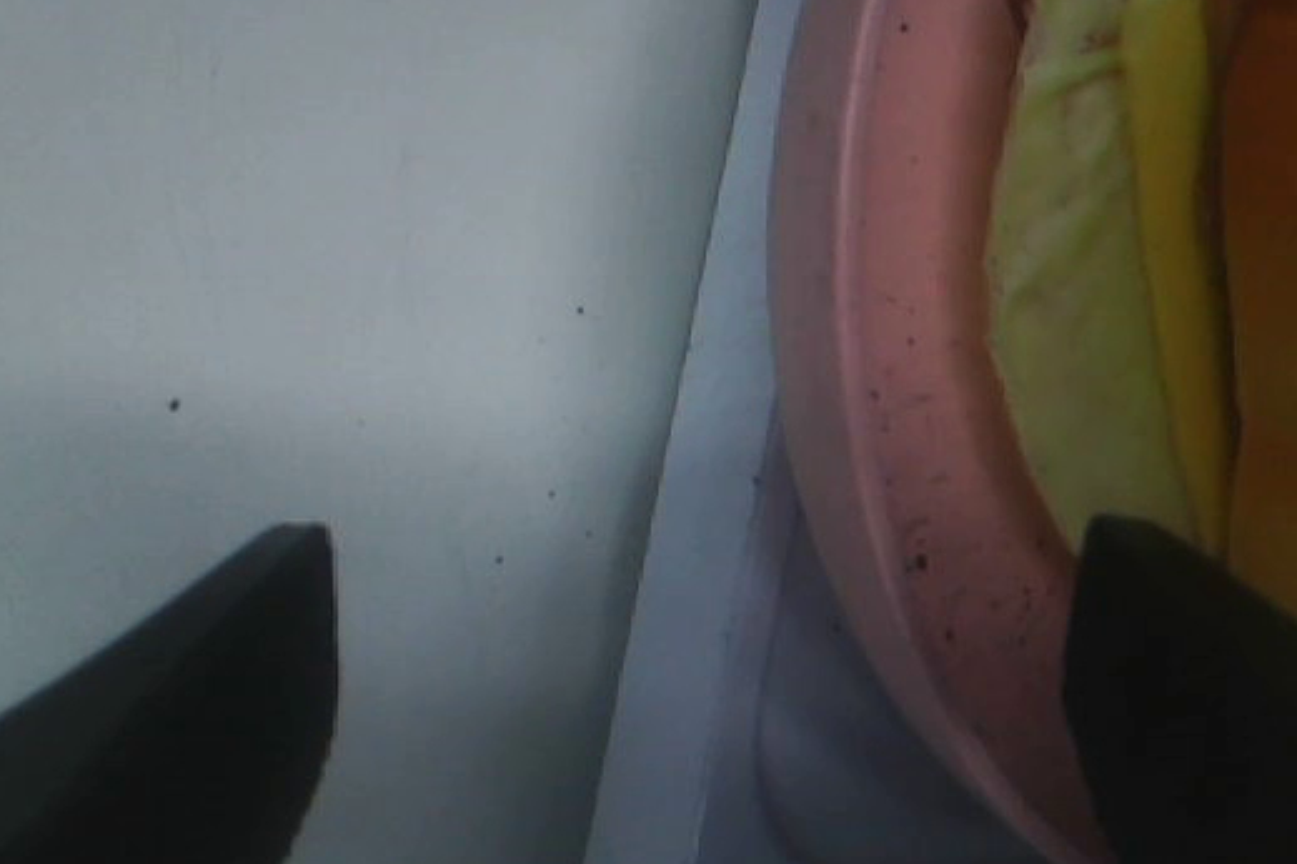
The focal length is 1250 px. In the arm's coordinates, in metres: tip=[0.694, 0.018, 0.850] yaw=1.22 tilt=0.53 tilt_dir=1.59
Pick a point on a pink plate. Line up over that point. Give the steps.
Pink plate: at (947, 562)
Where the gripper would land: (404, 380)
Error right in the image ≈ 0.060 m
Error up in the image ≈ -0.019 m
Image right, in the arm's axes = (cos(yaw), sin(yaw)) = (cos(1.22), sin(1.22)) = (0.344, 0.939)
Image up, in the arm's axes = (-sin(yaw), cos(yaw)) = (-0.939, 0.344)
Move = error right × image right + error up × image up = 0.060 × (0.344, 0.939) + (-0.019) × (-0.939, 0.344) = (0.038, 0.050) m
Goal = tip + move = (0.694, 0.018) + (0.038, 0.050) = (0.732, 0.068) m
Length of the move = √(0.038² + 0.050²) = 0.063 m
Already lined up (within 0.02 m)? 0.063 ≥ 0.02, so no
